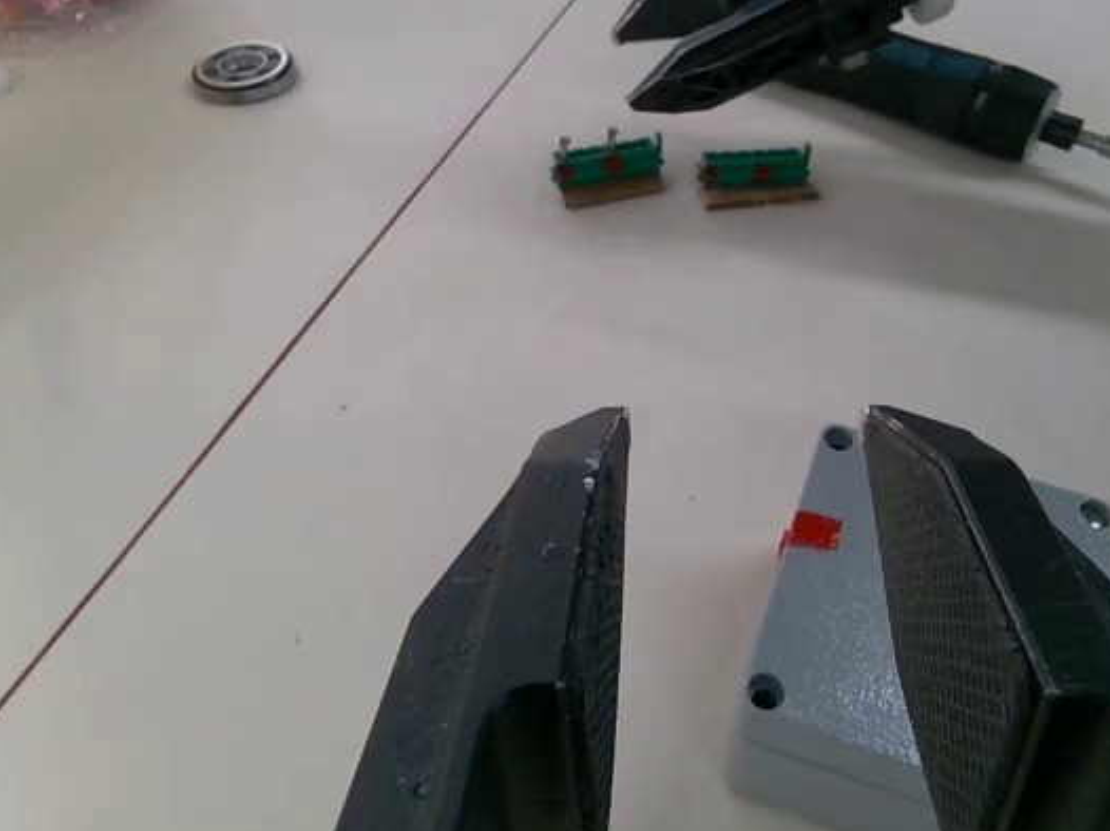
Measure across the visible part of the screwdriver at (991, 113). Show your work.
True span ≈ 3.7 cm
Opposite edges: (980, 149), (1008, 65)
Span in the image = √((1008 - 980)² + (149 - 65)²) = 89 px
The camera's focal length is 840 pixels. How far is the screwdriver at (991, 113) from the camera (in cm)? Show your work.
Distance = focal length · true span / span in the image = 840 · 3.7 / 89 = 34.9 cm
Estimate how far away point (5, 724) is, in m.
0.212
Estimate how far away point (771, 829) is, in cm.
19.7
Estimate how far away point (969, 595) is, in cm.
6.8
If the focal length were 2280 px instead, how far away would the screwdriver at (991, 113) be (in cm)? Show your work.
Distance = focal length · true span / span in the image = 2280 · 3.7 / 89 = 94.8 cm
